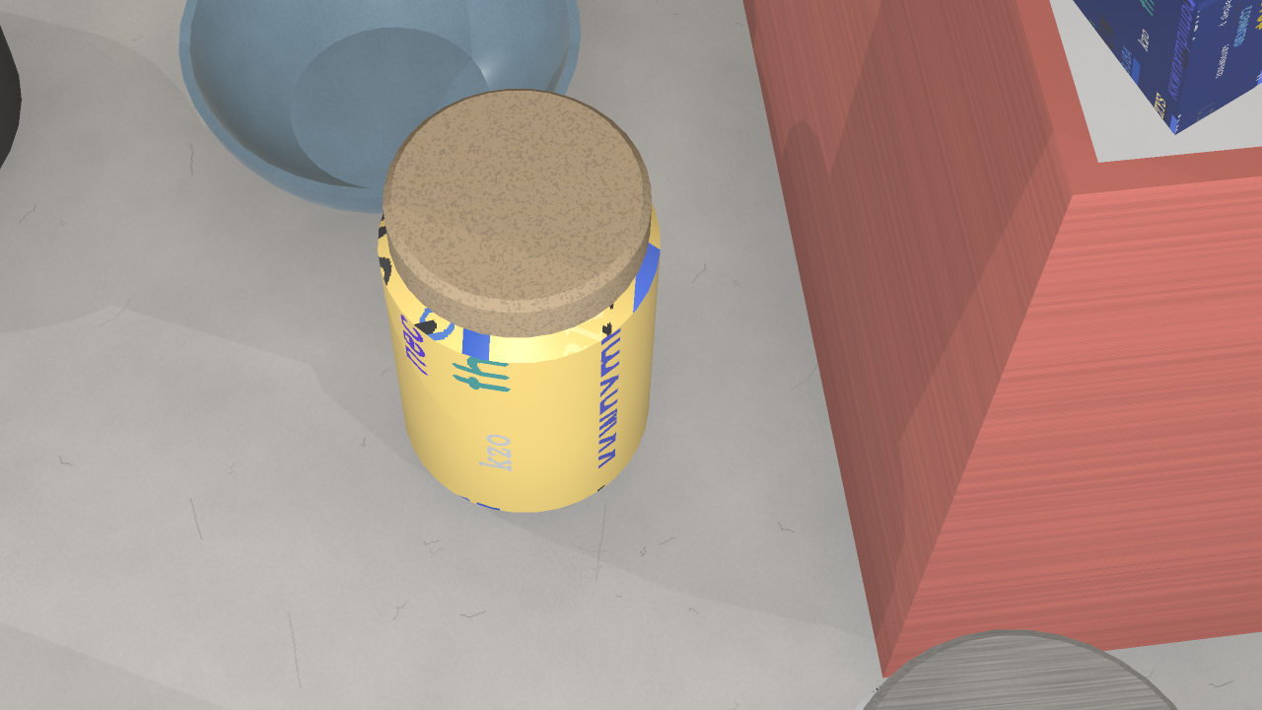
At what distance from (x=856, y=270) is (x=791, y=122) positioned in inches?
3.16

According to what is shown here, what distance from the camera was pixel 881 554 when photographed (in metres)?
0.492

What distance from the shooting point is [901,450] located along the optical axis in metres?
0.457

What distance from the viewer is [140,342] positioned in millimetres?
549

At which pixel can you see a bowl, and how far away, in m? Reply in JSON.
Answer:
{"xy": [358, 78], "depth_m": 0.589}

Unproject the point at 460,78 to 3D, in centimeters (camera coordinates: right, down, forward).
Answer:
(-5.0, -8.2, 59.0)

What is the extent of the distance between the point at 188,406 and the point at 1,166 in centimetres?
9.6

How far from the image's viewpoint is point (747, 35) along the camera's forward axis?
606 mm

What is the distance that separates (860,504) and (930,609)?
5.0cm

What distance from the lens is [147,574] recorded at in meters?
0.515

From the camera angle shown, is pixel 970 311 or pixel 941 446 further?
pixel 941 446

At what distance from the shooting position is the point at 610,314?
0.454 meters

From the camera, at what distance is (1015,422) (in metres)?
0.385

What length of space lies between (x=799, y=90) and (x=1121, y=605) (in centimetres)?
16.0

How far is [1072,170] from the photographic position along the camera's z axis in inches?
12.49

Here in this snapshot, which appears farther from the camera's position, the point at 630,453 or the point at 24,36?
the point at 24,36

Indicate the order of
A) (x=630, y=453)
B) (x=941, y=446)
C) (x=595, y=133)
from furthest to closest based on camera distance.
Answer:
(x=630, y=453)
(x=595, y=133)
(x=941, y=446)

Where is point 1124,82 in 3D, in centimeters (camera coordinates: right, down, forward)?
(11.6, -6.4, 46.7)
